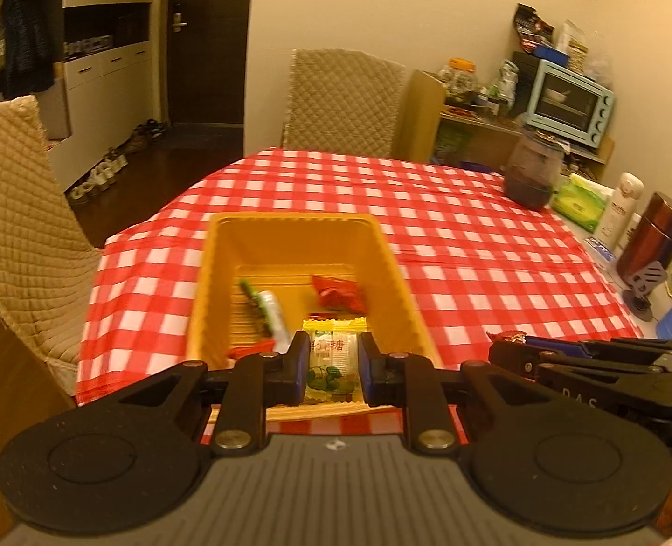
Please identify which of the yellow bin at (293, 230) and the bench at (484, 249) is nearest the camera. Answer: I'd say the yellow bin.
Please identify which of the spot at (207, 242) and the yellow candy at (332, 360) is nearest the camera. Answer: I'd say the yellow candy at (332, 360).
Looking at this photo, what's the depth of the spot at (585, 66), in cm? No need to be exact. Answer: Approximately 102 cm.
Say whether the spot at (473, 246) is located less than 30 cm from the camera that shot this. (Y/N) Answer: N.
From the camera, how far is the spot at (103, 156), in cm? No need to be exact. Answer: Maybe 208 cm.
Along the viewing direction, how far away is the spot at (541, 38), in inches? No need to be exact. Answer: Its depth is about 44 in.
